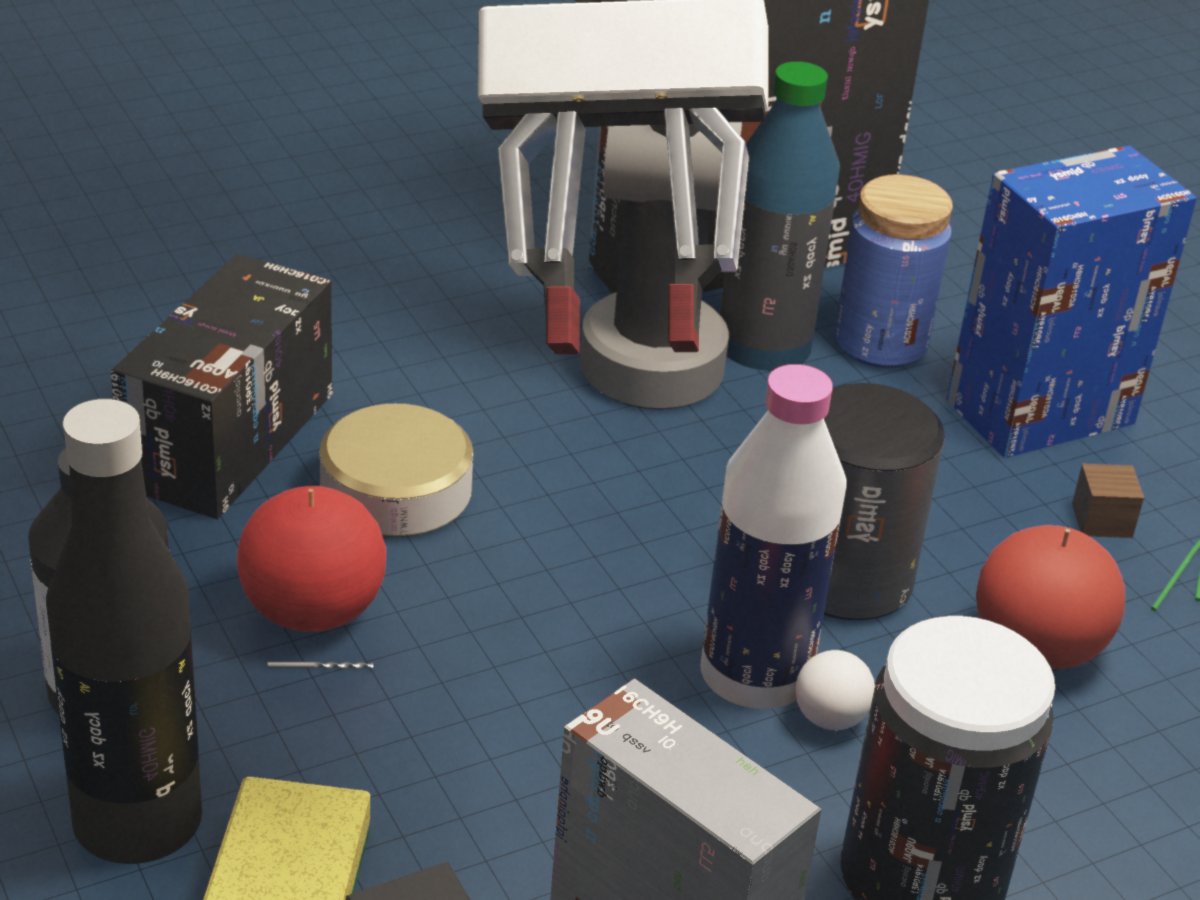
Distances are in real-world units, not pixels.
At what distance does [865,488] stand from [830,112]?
0.353m

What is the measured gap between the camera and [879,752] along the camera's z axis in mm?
929

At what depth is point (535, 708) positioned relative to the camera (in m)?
1.075

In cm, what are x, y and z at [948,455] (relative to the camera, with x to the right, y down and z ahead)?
(20.8, 0.3, 127.0)

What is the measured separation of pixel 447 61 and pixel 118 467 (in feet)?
2.728

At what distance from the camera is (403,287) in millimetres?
1375

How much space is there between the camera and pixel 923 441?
1093 millimetres

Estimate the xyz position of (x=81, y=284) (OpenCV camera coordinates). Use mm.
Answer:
(-329, -105, 1352)

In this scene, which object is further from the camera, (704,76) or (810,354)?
(810,354)

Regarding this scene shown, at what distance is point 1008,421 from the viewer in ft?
4.126

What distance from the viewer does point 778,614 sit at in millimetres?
1047

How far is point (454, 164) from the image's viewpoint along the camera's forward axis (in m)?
1.505

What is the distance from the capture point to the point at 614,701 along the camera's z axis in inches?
32.18

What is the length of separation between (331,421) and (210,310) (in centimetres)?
10.6

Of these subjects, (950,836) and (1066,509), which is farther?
(1066,509)

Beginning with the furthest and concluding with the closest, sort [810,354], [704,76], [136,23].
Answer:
[136,23] → [810,354] → [704,76]

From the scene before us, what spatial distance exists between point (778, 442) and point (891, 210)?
0.322 metres

